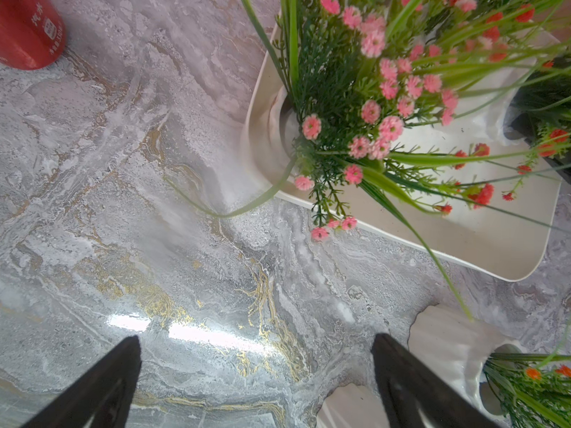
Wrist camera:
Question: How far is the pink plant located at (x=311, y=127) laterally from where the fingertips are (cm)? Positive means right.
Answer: 2.7

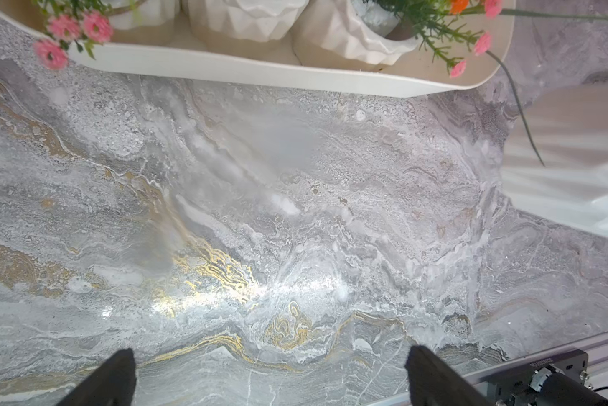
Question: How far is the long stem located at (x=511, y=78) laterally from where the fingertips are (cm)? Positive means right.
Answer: 28.6

